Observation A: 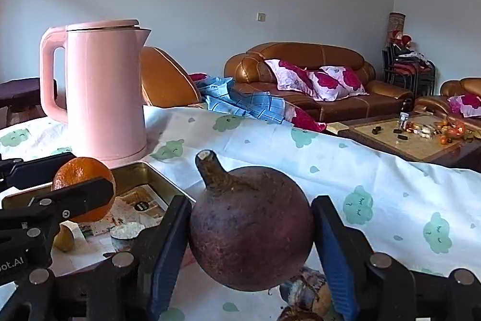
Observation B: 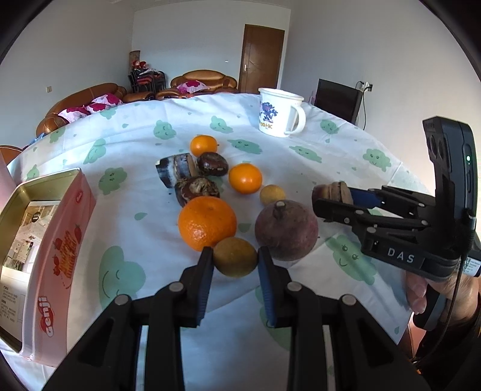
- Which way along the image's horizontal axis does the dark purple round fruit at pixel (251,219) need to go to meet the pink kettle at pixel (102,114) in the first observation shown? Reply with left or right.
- left
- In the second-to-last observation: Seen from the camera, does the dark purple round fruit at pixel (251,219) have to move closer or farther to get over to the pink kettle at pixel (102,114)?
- farther
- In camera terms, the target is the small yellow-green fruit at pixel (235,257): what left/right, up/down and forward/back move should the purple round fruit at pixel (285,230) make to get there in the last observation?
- 3cm left, 1cm down, 2cm back
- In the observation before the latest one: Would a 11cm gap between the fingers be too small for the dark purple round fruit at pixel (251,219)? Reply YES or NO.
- NO
